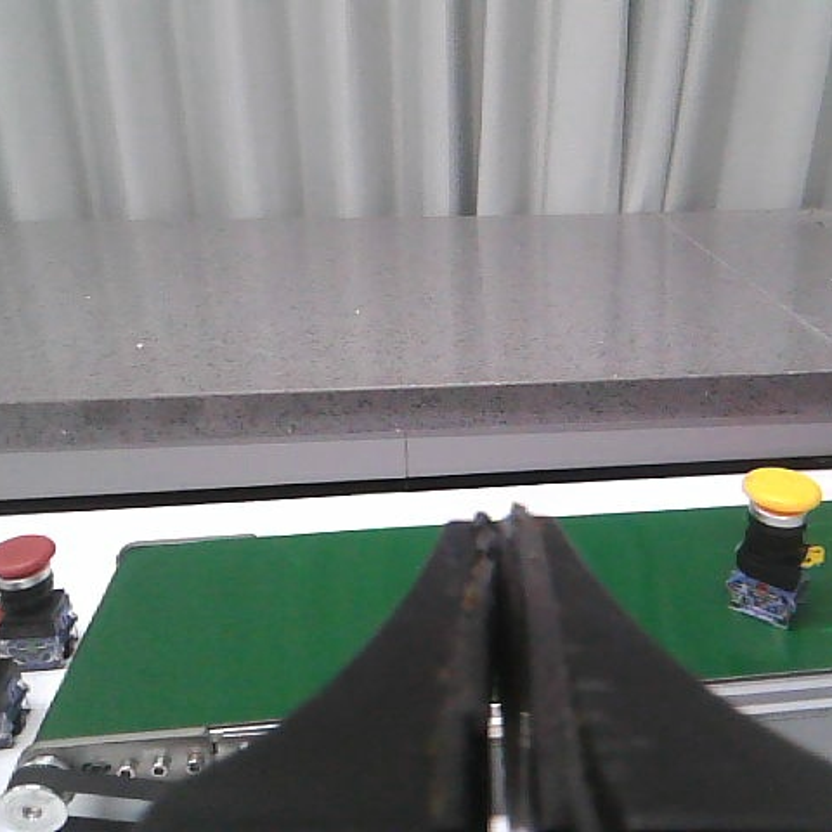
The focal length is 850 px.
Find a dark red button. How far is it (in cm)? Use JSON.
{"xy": [25, 555], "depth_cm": 49.1}
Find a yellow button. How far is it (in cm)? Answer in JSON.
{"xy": [775, 489], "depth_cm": 43.7}
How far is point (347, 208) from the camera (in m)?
1.25
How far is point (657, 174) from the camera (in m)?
1.26
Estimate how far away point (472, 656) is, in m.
0.08
